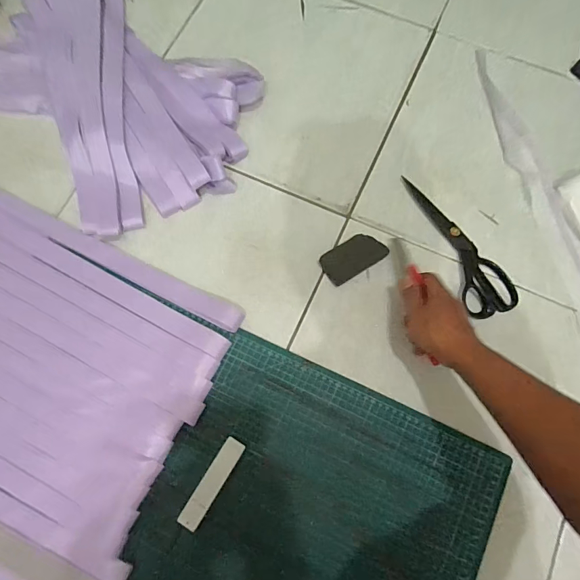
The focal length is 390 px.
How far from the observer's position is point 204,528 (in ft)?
1.44

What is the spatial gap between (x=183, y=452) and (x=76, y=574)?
0.18m

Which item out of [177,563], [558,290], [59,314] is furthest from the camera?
[558,290]

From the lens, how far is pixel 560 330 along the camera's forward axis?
1.846 feet

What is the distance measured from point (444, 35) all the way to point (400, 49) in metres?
0.09

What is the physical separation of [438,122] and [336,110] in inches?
6.43

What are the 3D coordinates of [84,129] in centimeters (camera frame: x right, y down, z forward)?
(-31.0, -23.7, 58.7)

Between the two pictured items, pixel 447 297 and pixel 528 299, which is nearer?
pixel 447 297

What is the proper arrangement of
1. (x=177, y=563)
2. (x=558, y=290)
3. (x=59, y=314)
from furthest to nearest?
(x=558, y=290) > (x=59, y=314) > (x=177, y=563)

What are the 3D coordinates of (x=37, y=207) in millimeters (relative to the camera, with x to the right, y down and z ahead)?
(-373, -119, 558)

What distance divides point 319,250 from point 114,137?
0.35 meters

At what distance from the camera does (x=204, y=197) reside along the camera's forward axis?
23.40 inches

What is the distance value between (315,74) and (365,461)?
607 mm

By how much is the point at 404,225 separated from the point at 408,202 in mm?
37

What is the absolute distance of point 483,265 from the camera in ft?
1.91

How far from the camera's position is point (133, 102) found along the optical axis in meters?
0.60

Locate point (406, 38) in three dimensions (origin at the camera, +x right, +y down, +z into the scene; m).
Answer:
(0.191, -0.417, 0.719)

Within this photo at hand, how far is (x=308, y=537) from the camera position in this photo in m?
0.44

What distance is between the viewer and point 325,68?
2.259 ft

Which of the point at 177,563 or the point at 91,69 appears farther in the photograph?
the point at 91,69

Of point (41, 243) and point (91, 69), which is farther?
point (91, 69)

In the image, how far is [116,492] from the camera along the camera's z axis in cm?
44.0

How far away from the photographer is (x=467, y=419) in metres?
0.51
